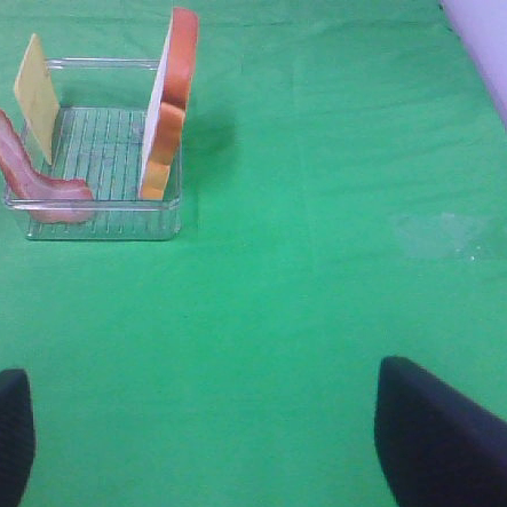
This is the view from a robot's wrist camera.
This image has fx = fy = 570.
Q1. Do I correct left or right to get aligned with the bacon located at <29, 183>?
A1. left

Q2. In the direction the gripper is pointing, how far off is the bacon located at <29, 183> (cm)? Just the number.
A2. 33

